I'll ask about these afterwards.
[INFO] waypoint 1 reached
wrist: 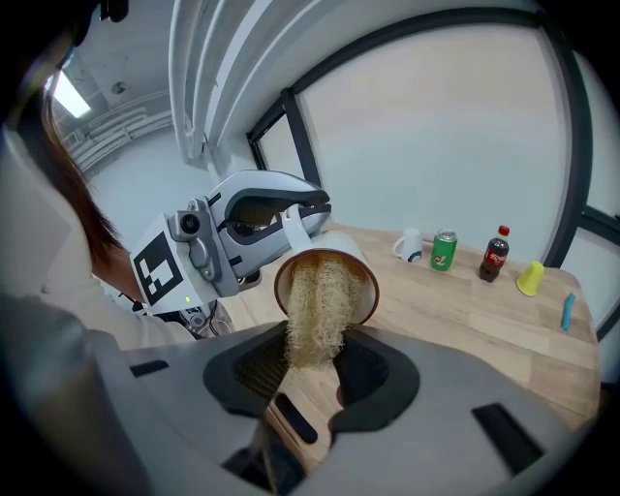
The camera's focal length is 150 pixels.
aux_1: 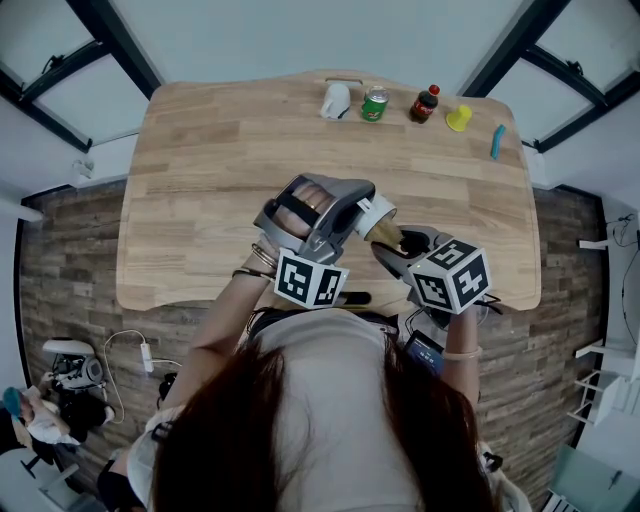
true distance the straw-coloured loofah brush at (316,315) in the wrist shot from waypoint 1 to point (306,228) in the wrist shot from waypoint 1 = 64mm
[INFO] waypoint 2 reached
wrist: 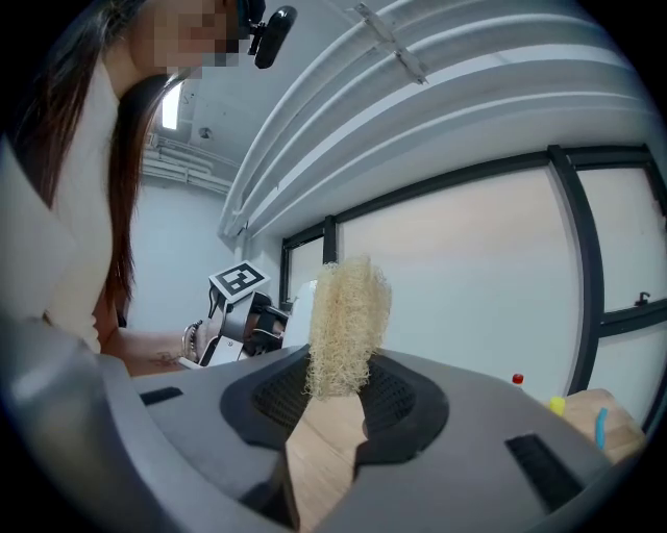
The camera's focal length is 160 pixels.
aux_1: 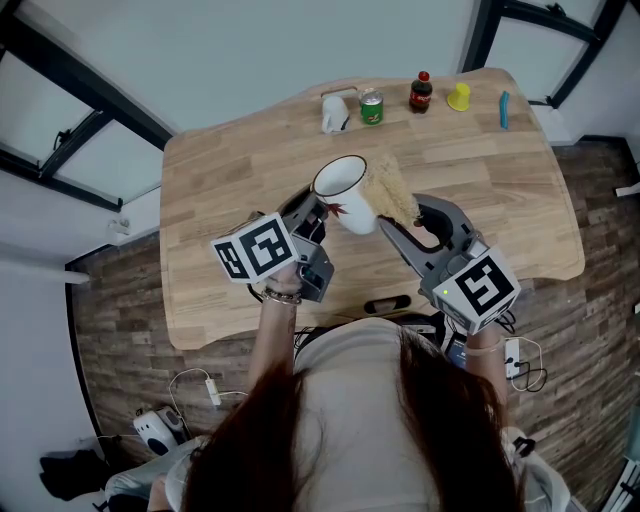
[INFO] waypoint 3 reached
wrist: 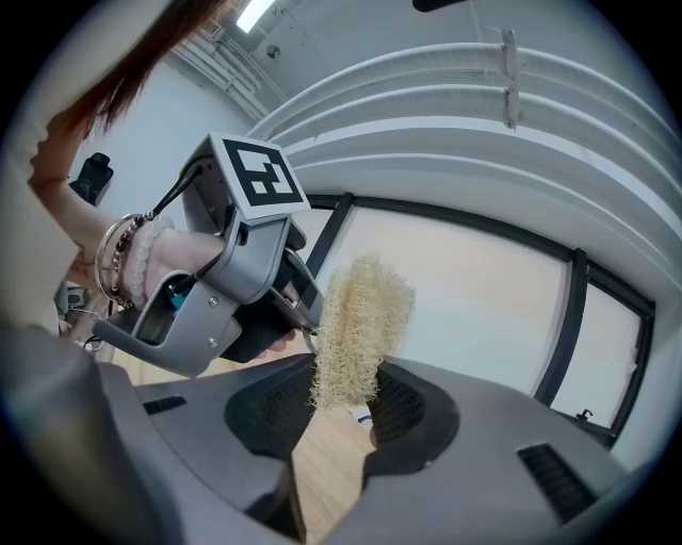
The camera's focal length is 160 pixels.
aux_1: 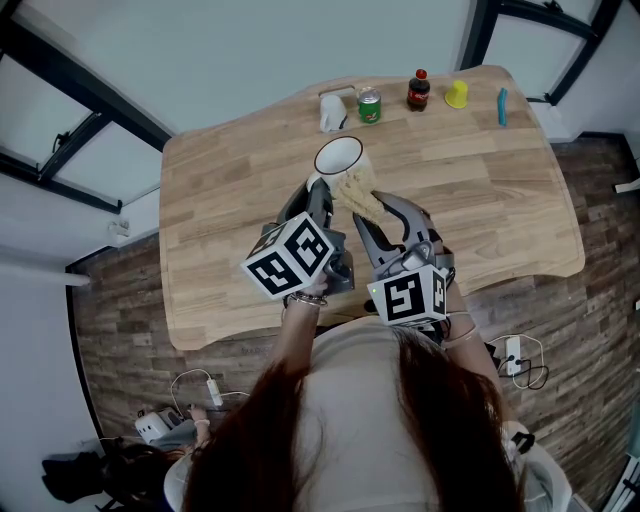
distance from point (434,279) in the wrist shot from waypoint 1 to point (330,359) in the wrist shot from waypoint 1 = 410mm
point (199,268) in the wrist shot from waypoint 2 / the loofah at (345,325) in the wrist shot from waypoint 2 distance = 2756mm
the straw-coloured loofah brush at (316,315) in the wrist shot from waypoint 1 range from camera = 97mm
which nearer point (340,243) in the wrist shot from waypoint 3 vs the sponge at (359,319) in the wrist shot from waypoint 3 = the sponge at (359,319) in the wrist shot from waypoint 3
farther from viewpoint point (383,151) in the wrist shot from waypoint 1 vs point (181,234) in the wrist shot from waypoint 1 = point (383,151) in the wrist shot from waypoint 1
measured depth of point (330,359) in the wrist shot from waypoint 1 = 87mm
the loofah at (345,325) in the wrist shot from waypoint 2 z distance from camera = 94mm
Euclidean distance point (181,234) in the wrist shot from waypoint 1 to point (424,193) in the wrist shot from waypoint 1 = 970mm
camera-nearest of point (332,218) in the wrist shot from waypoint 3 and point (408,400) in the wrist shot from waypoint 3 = point (408,400) in the wrist shot from waypoint 3
